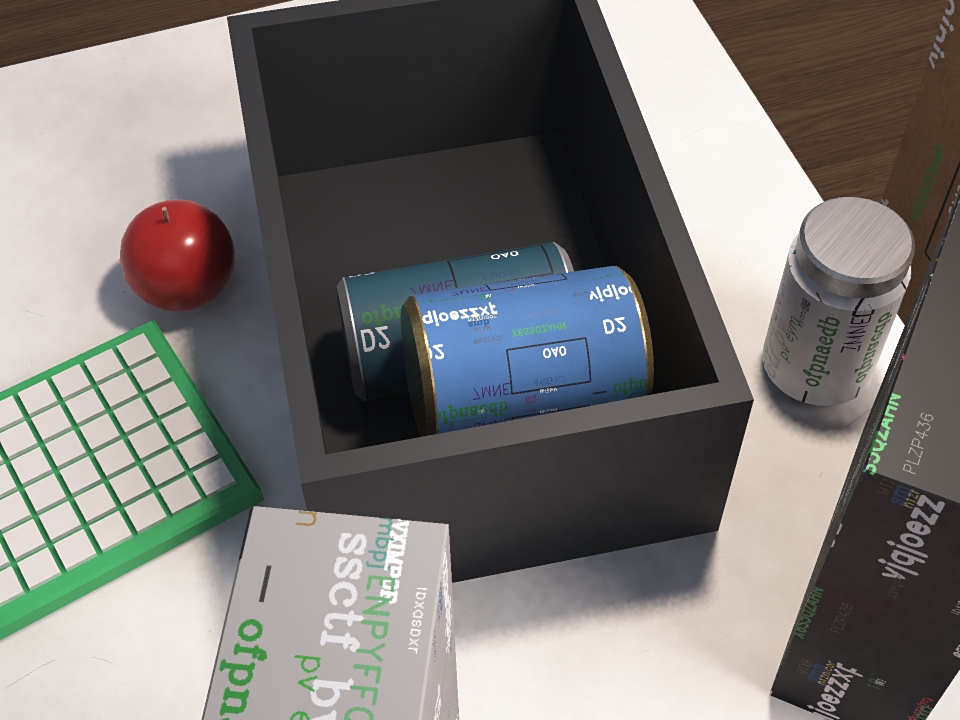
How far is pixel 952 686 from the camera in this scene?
2.169 ft

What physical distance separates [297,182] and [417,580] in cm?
49.1

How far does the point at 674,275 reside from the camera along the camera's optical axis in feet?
2.168

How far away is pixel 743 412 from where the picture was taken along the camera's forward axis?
62.0cm

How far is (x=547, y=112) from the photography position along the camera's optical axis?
2.802 feet

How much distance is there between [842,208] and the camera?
2.265 feet

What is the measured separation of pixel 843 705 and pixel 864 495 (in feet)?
0.567

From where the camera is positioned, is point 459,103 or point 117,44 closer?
point 459,103

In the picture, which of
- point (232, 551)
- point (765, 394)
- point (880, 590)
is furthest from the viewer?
point (765, 394)

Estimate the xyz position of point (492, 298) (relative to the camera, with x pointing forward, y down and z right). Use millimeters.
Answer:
(654, -29, 6)

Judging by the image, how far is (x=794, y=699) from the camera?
65.1 centimetres

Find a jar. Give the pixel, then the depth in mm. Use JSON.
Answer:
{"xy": [837, 300], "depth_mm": 679}

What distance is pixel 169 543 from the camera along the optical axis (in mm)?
700

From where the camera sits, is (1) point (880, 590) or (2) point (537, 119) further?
(2) point (537, 119)

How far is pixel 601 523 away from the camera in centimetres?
67.7

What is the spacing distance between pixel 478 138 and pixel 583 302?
0.239 meters

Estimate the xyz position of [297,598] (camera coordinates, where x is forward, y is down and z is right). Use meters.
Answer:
(0.393, 0.067, -0.051)

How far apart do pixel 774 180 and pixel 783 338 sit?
159 mm
